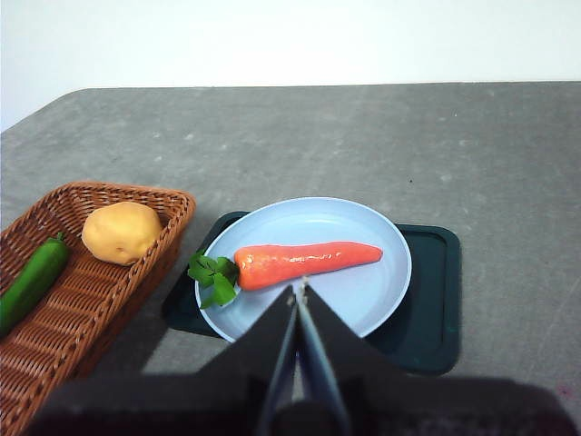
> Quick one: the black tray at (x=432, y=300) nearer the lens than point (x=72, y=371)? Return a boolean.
false
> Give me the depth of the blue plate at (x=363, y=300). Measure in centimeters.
36
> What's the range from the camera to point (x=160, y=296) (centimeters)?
41
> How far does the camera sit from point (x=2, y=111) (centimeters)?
104
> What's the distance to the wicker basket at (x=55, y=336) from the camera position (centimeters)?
38
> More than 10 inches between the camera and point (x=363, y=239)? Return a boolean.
true
